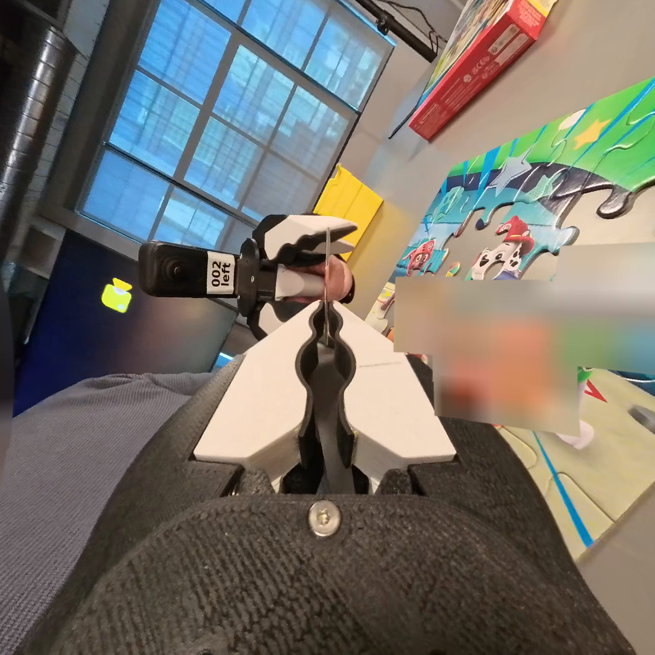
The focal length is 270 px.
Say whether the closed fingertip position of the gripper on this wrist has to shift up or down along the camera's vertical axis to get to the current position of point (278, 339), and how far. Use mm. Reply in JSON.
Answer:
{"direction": "down", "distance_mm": 18}

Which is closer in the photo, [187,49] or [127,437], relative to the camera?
[127,437]

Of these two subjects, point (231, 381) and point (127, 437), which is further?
point (127, 437)

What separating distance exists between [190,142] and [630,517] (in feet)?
11.847

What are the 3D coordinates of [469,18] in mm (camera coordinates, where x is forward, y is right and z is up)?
(354, 183, 398)

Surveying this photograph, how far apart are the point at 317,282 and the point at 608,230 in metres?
0.192

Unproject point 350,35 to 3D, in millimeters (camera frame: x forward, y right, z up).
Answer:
(2736, 233, 2905)

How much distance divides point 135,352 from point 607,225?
198.0 centimetres

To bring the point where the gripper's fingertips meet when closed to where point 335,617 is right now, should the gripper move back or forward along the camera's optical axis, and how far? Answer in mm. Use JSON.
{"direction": "back", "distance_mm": 114}

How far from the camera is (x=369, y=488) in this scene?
7.30 inches

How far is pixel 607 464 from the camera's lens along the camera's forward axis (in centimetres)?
8.8

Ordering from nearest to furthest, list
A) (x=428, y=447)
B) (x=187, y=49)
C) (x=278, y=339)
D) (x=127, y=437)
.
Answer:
1. (x=428, y=447)
2. (x=278, y=339)
3. (x=127, y=437)
4. (x=187, y=49)

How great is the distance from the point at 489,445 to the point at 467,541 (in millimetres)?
26

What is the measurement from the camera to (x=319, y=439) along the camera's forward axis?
326 millimetres

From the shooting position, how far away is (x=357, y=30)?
8.968ft

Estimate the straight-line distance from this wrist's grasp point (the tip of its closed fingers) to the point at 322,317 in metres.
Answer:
0.021

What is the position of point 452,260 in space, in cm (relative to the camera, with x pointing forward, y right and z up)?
(21.9, 10.0, 5.4)

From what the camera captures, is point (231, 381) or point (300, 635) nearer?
point (300, 635)

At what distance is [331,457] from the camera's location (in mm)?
260

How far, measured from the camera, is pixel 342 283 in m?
0.275

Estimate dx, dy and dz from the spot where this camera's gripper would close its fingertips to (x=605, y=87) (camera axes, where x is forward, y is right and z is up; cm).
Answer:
(0.3, 15.8, 12.3)

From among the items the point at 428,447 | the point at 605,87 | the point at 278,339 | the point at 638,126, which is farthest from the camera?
the point at 605,87

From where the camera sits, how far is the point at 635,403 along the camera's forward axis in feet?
0.289

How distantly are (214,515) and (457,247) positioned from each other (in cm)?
23.3

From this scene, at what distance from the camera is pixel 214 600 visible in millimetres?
41

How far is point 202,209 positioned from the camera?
2910 millimetres

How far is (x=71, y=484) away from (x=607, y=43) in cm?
48.7
